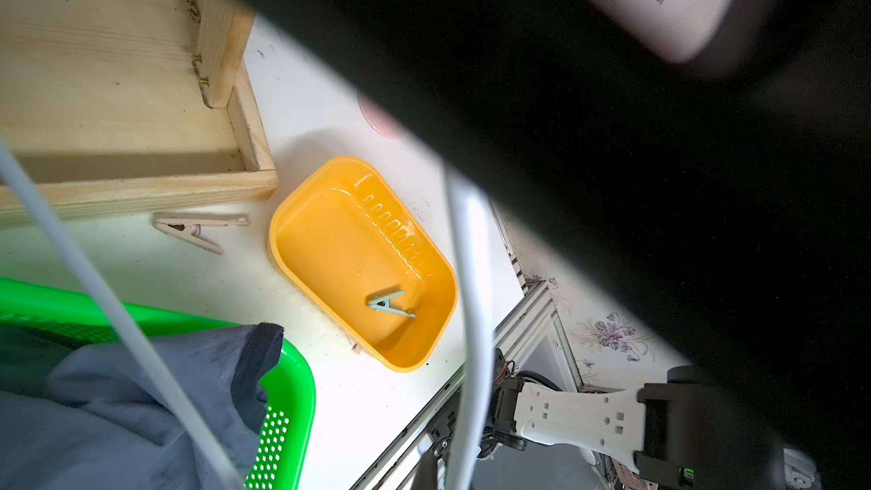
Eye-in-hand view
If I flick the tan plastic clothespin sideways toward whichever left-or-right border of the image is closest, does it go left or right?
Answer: Left
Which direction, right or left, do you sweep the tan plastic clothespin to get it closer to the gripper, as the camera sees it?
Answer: Right
